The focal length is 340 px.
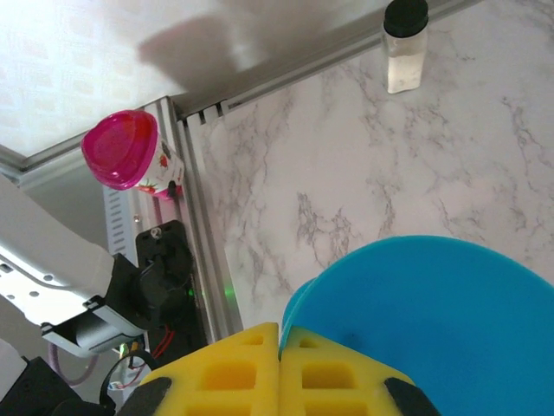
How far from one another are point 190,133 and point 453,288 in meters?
0.473

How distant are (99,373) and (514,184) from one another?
54.1 centimetres

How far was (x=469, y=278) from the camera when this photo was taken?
0.339 ft

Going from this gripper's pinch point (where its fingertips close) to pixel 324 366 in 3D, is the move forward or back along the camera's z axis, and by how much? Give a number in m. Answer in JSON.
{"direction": "back", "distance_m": 0.022}

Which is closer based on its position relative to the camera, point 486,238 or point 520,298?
point 520,298

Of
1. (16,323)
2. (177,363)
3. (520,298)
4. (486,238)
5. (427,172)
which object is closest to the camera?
(177,363)

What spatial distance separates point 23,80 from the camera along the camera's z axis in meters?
0.445

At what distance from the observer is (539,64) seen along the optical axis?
0.394 metres

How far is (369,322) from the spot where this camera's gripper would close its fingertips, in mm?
40

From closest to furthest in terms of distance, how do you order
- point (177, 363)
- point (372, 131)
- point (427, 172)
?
point (177, 363) → point (427, 172) → point (372, 131)

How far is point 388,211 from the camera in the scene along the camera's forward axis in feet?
1.276

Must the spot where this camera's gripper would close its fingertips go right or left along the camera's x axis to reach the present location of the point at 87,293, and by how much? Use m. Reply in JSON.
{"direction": "left", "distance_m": 0.152}

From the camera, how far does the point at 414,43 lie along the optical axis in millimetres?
353

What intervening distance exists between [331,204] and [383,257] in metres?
0.308

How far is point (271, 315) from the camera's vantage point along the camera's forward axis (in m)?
0.389

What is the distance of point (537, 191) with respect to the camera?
1.156ft

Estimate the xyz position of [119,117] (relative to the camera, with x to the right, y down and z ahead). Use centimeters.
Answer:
(-18.3, -10.9, 39.5)

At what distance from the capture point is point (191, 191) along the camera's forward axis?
1.550ft

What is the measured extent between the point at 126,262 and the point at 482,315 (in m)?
0.297

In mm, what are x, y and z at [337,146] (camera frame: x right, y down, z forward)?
(77, -81, 432)

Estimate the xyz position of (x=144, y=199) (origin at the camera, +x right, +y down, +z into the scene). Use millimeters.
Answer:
(-190, -16, 488)

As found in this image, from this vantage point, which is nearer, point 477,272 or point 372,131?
point 477,272

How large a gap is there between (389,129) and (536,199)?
0.172 m

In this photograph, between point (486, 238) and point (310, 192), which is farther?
point (310, 192)

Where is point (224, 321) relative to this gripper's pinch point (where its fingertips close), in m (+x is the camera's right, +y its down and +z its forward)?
(-0.063, 0.097, 0.313)

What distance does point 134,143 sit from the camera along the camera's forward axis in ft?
1.242

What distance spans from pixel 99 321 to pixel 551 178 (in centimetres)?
46.3
